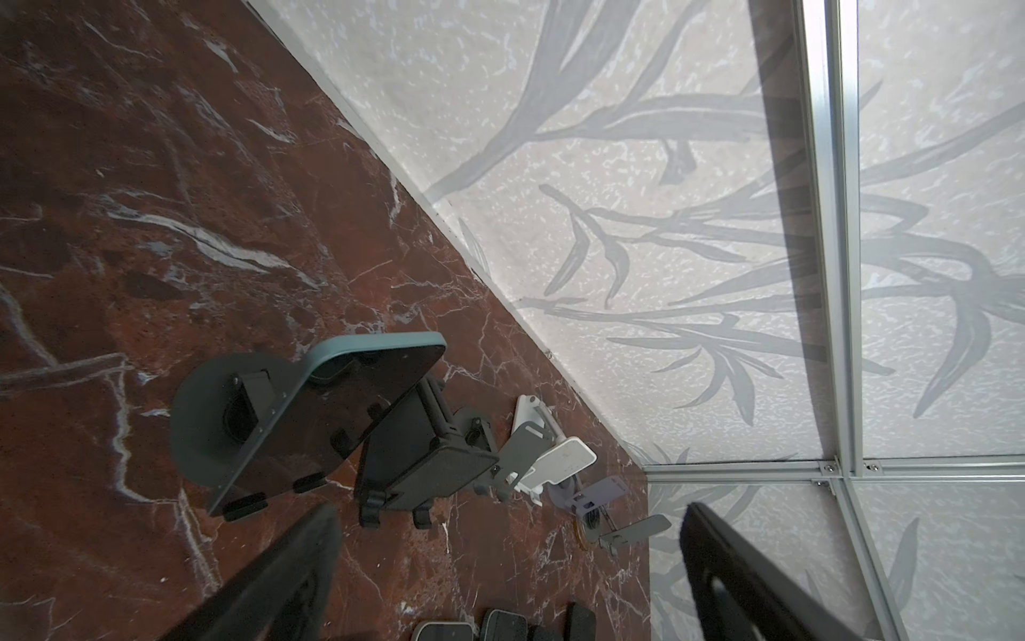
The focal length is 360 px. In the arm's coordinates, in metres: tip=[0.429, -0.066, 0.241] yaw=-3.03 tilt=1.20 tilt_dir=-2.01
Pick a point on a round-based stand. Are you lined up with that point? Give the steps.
Round-based stand: pixel (204, 444)
Spot straight below the gripper: (219, 519)
Error right in the picture ~ -0.008 m
Error up in the picture ~ 0.038 m
Picture right, in the arm's axes = (cos(yaw), sin(yaw)) = (cos(-3.03), sin(-3.03)) = (-0.994, -0.111)
Picture up, in the arm's axes = (-sin(yaw), cos(yaw)) = (0.111, -0.994)
Move = error right * picture right + error up * picture up = -0.008 * (-0.994, -0.111) + 0.038 * (0.111, -0.994) = (0.012, -0.037) m
Target = tip + move = (0.429, -0.066) + (0.012, -0.037) = (0.441, -0.103) m
Length of the move = sqrt(0.012**2 + (-0.037)**2) = 0.039 m
Lined up (within 0.02 m)? 0.039 >= 0.02, so no
